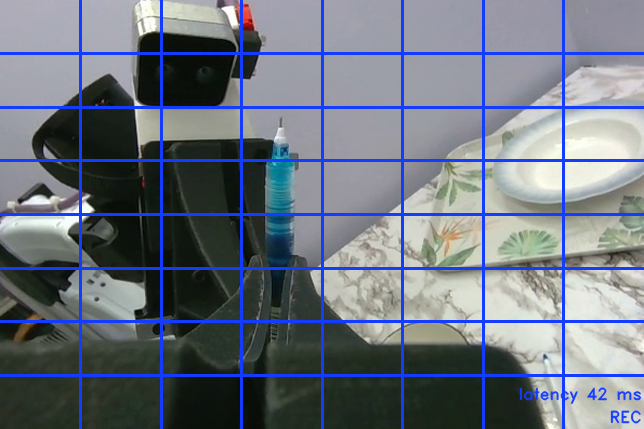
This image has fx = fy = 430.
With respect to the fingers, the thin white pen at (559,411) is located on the right.
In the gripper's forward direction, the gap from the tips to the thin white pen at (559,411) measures 0.026 metres.
